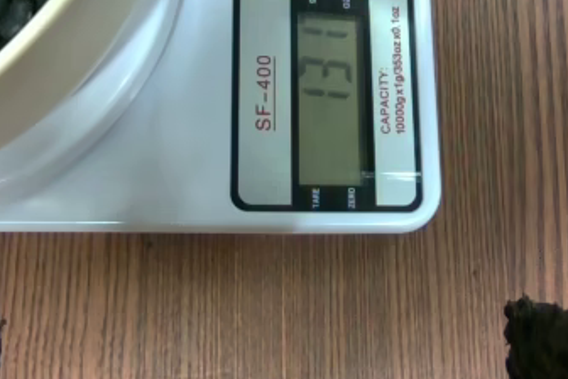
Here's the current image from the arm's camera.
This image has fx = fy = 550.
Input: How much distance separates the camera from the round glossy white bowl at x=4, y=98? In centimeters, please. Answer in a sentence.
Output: Seen from the camera, the round glossy white bowl at x=4, y=98 lies at a depth of 8.0cm.
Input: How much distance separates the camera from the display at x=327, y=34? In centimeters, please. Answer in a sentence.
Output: Seen from the camera, the display at x=327, y=34 lies at a depth of 16.4cm.
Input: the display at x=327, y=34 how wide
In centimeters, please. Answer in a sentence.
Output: A gripper closing on the display at x=327, y=34 needs an opening of about 1.8cm.
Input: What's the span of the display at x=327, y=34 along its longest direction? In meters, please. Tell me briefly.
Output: In real life, the display at x=327, y=34 is about 0.051m long.
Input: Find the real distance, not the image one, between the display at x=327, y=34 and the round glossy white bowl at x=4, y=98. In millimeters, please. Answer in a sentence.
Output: The distance of the display at x=327, y=34 from the round glossy white bowl at x=4, y=98 is about 104mm.
